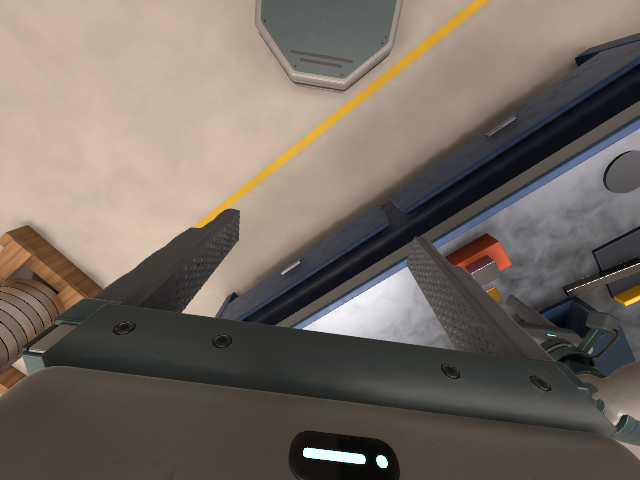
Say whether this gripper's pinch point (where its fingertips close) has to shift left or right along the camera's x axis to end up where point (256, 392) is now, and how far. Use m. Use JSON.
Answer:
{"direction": "left", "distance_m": 0.018}

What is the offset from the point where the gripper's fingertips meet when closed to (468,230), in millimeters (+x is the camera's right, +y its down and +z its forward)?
(386, -23, 520)

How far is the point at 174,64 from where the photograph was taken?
4.402ft

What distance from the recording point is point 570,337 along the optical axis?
0.45 m

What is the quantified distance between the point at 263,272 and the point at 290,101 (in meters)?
0.99

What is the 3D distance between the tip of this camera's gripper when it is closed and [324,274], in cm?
95.2

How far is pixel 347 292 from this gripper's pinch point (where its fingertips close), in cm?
61.4

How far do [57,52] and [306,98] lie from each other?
121.2 centimetres

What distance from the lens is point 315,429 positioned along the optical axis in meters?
0.05

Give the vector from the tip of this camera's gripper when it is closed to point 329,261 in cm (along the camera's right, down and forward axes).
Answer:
(3.5, 9.1, 95.3)

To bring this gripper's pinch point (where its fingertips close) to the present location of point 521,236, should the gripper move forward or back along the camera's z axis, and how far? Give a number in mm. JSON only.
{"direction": "forward", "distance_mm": 523}

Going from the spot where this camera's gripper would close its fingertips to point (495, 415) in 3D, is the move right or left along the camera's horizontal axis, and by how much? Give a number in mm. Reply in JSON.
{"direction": "right", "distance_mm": 35}

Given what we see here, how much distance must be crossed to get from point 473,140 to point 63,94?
1992 millimetres

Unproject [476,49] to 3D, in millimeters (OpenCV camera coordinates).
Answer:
(727, -885, 1290)

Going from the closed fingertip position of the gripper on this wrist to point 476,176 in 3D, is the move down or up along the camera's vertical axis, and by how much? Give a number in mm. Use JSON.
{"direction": "up", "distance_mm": 225}

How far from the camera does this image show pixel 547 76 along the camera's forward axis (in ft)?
4.34

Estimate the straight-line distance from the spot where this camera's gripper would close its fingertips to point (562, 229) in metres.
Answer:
0.81

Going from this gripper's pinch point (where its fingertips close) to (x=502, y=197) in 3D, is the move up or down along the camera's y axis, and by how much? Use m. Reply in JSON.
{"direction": "up", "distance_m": 0.106}

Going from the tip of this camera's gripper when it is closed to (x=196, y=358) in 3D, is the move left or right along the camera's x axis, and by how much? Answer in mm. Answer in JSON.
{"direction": "left", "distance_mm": 32}

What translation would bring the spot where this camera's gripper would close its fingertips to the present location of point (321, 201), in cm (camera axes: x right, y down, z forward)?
(0.4, -21.7, 136.9)
